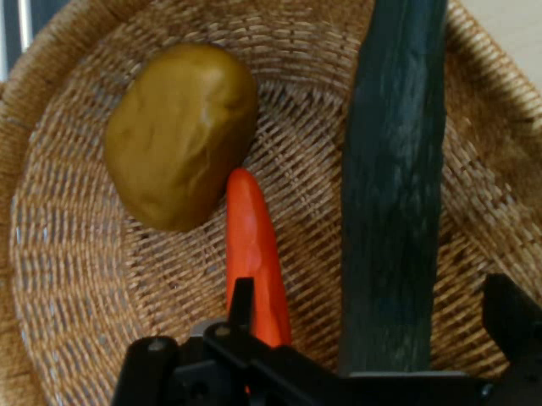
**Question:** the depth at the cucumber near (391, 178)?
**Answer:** about 17.4 cm

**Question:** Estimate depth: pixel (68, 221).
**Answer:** about 28.4 cm

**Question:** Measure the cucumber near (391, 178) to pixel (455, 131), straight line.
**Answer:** about 6.6 cm

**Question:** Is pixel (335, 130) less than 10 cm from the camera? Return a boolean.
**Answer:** false

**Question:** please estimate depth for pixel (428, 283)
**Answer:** about 18.9 cm

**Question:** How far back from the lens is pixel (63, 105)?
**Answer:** about 25.8 cm

